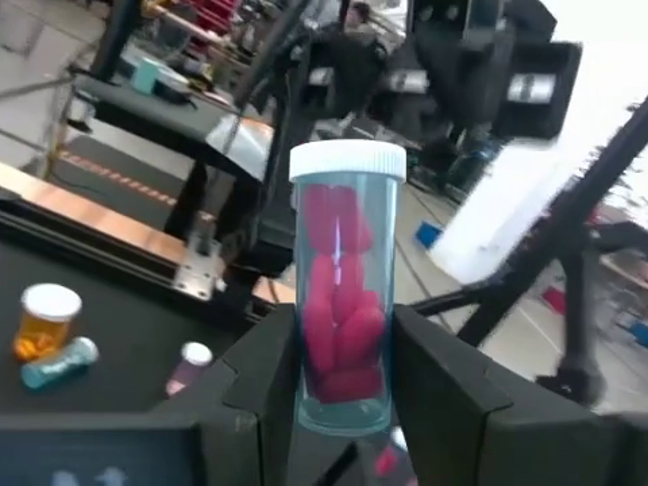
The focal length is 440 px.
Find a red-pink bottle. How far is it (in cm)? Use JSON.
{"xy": [342, 292], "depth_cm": 9.4}
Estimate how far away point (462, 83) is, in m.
0.264
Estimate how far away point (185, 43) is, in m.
5.141
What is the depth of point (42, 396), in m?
0.395
